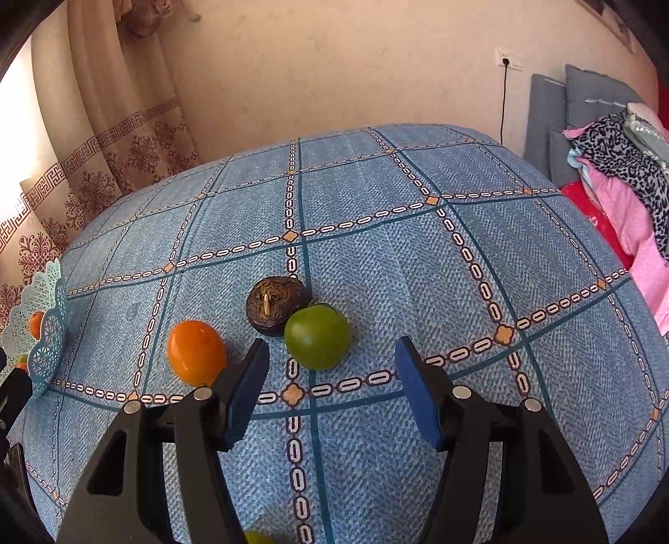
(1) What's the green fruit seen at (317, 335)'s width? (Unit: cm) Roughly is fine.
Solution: 3cm
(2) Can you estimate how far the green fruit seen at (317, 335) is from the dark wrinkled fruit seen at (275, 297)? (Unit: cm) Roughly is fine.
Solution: 4cm
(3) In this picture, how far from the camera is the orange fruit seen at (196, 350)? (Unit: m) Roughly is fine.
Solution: 0.12m
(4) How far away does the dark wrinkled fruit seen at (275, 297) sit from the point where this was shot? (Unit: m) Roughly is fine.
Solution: 0.15m
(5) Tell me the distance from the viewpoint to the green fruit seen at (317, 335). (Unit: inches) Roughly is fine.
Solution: 5in
